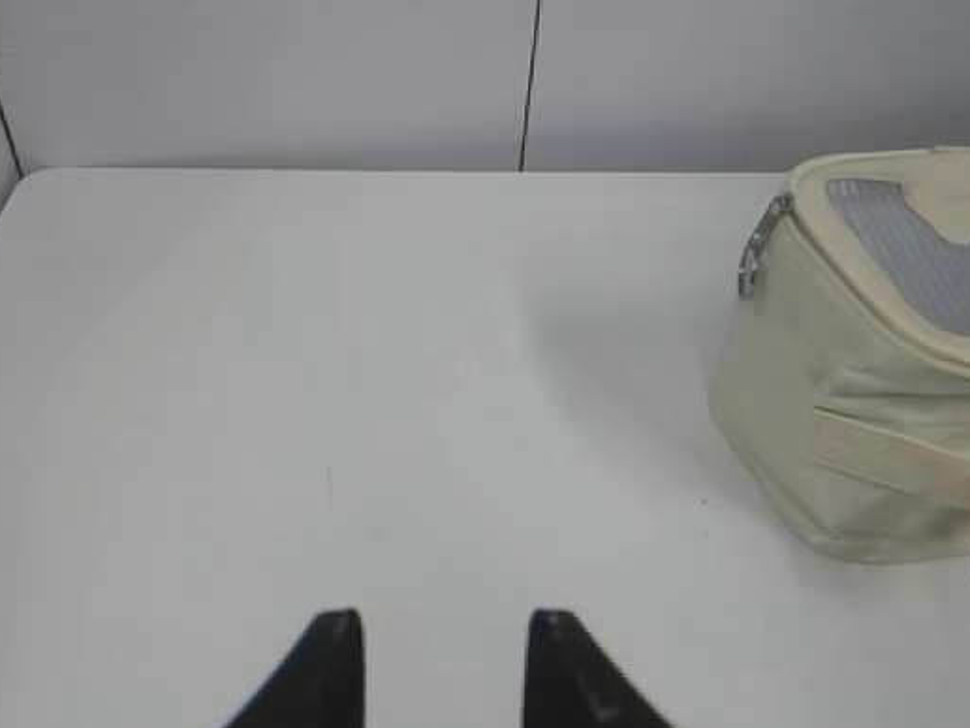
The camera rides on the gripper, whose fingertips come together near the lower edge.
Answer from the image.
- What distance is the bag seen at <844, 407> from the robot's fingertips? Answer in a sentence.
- From the end effector fingertips to the bag seen at <844, 407> it is 34.1 centimetres.
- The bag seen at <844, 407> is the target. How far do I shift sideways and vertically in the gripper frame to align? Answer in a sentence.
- The sideways and vertical offset from the gripper's axis to the bag seen at <844, 407> is 17.9 centimetres right and 6.4 centimetres down.
